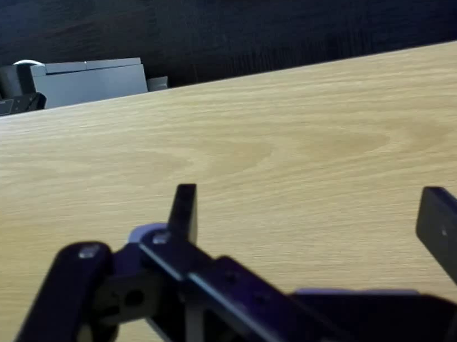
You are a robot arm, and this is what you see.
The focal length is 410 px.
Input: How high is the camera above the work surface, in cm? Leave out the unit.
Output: 45.8
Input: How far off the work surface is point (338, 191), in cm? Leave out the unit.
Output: 0.0
